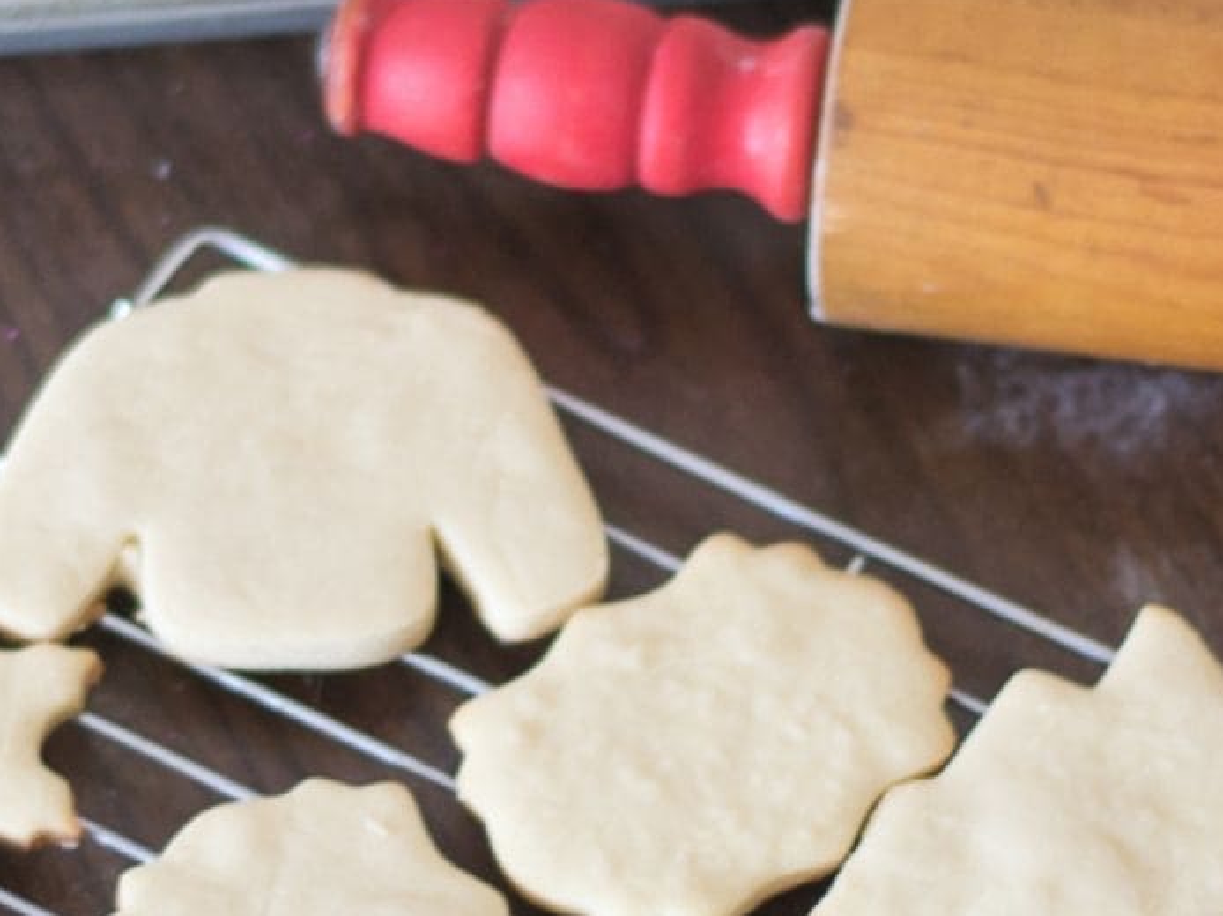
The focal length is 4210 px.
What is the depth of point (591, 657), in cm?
75.0
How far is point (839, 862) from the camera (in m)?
0.738
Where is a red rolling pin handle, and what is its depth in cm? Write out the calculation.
Location: (582, 90)
Endpoints: (325, 51), (815, 127)
Size in the image = √((815 - 325)² + (127 - 51)²) = 496 px
Real size ≈ 9.1 cm
Depth = focal length × real size / size in the image = 4210 × 9.1 / 496 = 77.2 cm
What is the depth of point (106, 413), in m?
0.765
